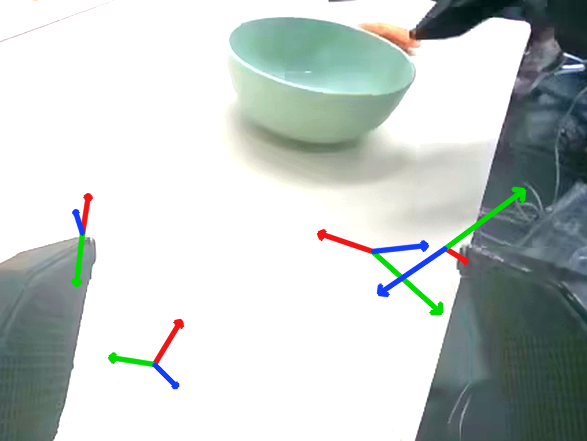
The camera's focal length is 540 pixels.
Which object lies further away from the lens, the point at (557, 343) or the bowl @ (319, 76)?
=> The bowl @ (319, 76) is further away.
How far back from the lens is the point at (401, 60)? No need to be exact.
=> About 0.39 meters from the camera.
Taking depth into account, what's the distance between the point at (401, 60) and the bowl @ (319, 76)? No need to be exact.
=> Around 0.06 meters, point to point.
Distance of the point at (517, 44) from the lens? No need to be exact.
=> Approximately 0.60 meters.
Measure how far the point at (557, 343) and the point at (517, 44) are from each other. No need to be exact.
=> roughly 0.59 meters
